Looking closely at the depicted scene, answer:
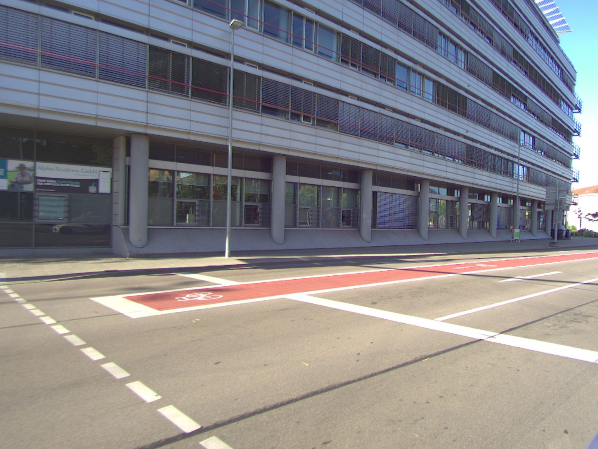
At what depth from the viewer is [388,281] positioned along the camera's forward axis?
10.3 metres

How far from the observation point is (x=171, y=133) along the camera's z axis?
14.2 m

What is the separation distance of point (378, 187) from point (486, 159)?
1306 centimetres

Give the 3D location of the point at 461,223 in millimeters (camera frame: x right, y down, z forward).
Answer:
(12575, -95, 29183)

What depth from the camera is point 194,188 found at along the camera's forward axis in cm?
1768

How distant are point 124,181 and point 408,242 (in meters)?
16.2

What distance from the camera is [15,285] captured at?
359 inches

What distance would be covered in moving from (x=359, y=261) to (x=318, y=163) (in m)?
6.52

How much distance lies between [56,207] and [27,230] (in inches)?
43.9

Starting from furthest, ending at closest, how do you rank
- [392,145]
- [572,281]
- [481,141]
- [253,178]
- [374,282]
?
[481,141] > [392,145] > [253,178] > [572,281] > [374,282]

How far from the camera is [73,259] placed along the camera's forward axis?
12717 millimetres

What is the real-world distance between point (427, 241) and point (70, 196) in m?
19.8

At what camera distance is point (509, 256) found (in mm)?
19590

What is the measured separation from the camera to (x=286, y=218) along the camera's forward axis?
18844 mm

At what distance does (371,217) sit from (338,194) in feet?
9.76

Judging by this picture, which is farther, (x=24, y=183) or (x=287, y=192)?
(x=287, y=192)

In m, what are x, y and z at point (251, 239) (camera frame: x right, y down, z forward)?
(-2.06, 0.62, 16.94)

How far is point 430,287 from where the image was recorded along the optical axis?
9208 mm

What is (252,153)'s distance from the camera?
57.4 feet

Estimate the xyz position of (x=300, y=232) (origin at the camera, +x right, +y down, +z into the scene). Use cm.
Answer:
(10, 39, 1873)

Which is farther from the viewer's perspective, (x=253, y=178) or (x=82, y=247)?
(x=253, y=178)

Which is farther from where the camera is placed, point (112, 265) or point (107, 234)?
point (107, 234)

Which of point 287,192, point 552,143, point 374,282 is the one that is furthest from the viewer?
point 552,143
